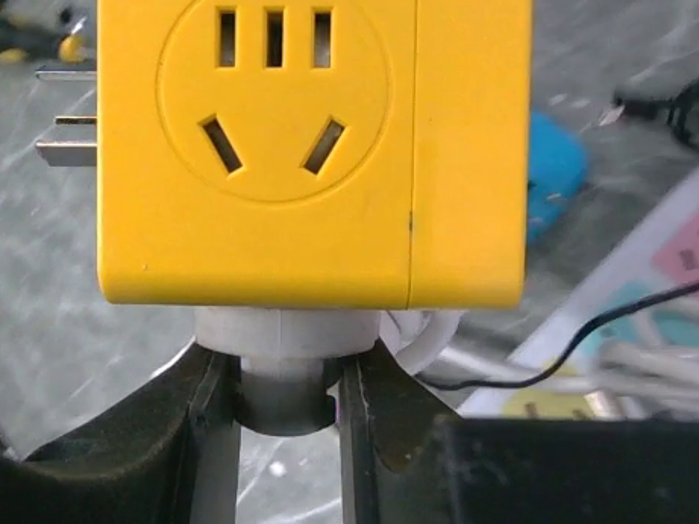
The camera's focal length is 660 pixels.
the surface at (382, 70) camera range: 0.085 m
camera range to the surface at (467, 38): 0.085 m
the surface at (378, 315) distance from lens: 0.116 m
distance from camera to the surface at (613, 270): 0.262 m
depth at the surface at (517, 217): 0.088 m
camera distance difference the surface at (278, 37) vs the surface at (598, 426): 0.050 m
